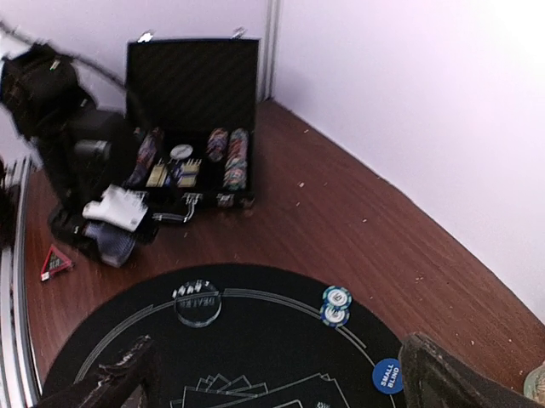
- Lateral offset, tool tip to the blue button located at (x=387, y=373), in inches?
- Right by 5 in
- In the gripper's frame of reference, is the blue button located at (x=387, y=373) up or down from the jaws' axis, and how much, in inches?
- Down by 9 in
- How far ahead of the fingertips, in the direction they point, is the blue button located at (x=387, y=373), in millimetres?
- Roughly 124 mm
